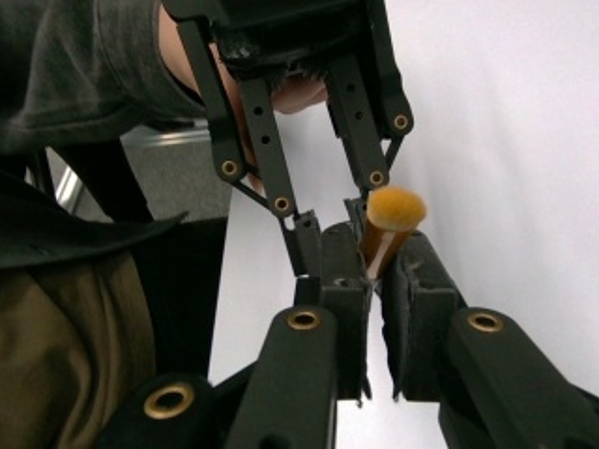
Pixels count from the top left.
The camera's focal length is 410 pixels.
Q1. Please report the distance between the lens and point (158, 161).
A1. Roughly 47.0 in.

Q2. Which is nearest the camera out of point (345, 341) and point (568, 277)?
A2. Point (345, 341).

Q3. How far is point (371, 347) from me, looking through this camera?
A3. Roughly 9.4 in.

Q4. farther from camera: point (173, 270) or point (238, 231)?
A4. Point (173, 270).

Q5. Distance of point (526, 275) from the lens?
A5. Roughly 9.4 in.

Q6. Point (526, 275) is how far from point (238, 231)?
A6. Roughly 7.7 in.

